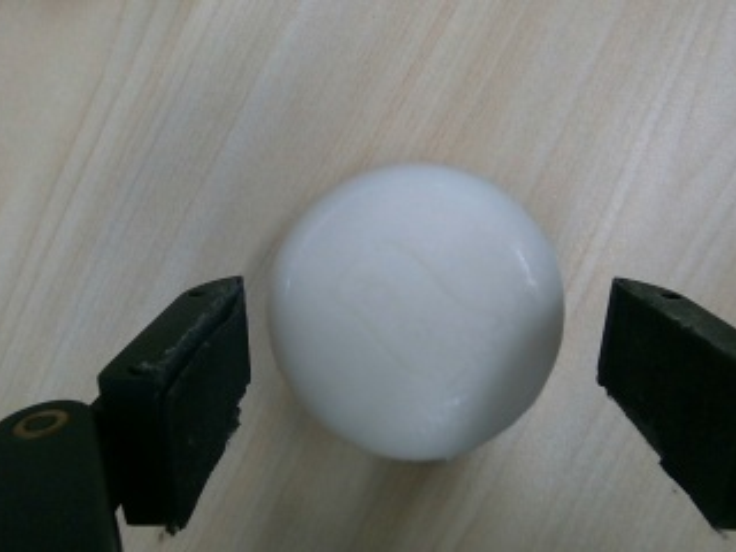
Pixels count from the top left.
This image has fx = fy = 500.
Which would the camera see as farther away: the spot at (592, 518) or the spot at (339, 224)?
the spot at (592, 518)
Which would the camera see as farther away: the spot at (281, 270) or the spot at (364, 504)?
the spot at (364, 504)
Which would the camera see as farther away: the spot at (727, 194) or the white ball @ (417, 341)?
the spot at (727, 194)
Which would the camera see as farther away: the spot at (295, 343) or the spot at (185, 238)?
the spot at (185, 238)
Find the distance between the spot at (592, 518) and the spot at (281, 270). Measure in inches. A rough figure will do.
about 4 in
